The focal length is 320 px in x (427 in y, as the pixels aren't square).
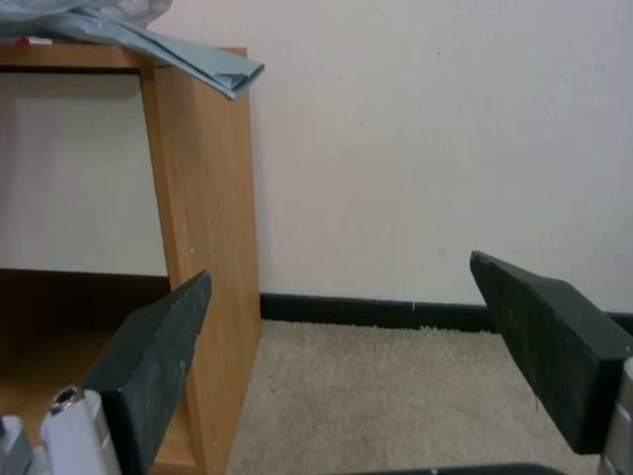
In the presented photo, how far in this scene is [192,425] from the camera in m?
0.402

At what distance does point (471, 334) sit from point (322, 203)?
16.41 inches

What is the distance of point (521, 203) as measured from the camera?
697 mm

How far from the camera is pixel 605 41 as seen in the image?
59.5 cm

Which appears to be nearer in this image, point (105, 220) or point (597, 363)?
point (597, 363)

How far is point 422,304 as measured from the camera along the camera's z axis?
0.770 meters

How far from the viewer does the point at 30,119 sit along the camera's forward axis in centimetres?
29.8

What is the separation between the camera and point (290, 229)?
71.9 cm

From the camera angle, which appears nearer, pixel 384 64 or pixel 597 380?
pixel 597 380

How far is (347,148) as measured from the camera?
0.662 m

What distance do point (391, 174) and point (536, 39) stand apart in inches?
12.67

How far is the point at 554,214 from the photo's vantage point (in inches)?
27.73

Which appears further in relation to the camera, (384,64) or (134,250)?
(384,64)

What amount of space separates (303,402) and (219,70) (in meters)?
0.456

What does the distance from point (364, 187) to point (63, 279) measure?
635mm

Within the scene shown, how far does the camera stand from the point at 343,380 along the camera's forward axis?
62.9 centimetres

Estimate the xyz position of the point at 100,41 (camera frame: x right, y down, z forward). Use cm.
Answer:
(-17.9, -12.2, 26.2)

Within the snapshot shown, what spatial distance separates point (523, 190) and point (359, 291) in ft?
1.294

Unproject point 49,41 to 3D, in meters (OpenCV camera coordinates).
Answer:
(-0.222, -0.123, 0.263)

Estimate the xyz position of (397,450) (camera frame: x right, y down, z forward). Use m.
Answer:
(0.132, 0.261, 0.523)

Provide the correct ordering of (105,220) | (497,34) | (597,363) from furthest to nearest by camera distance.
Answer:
1. (497,34)
2. (105,220)
3. (597,363)

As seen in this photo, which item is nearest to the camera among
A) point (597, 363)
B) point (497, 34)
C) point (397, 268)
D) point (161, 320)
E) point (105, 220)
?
point (597, 363)

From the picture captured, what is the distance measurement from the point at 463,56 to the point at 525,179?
0.809ft
